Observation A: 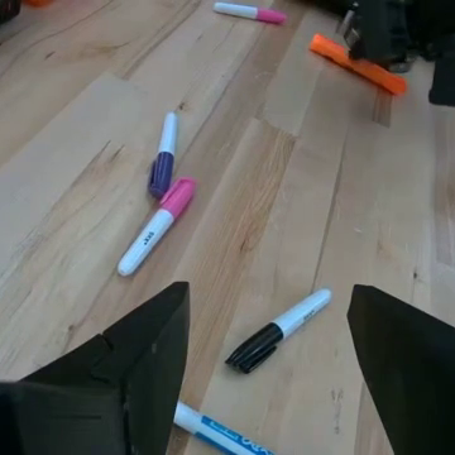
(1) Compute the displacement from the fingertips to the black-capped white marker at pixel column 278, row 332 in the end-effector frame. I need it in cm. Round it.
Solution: Right 1 centimetre, down 8 centimetres and forward 11 centimetres
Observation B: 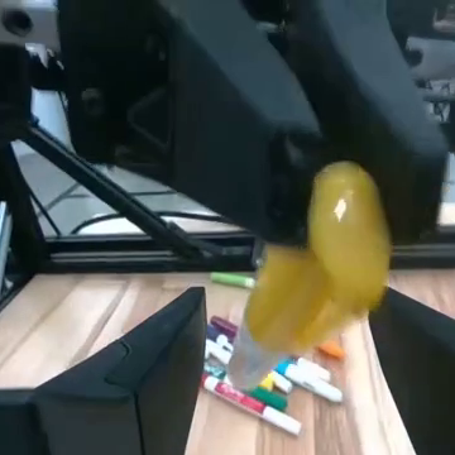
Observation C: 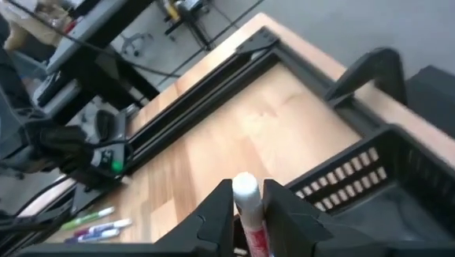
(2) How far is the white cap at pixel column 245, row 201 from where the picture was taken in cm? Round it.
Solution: 10 centimetres
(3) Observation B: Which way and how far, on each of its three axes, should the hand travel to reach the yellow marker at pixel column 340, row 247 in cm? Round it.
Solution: Right 0 centimetres, up 4 centimetres and back 5 centimetres
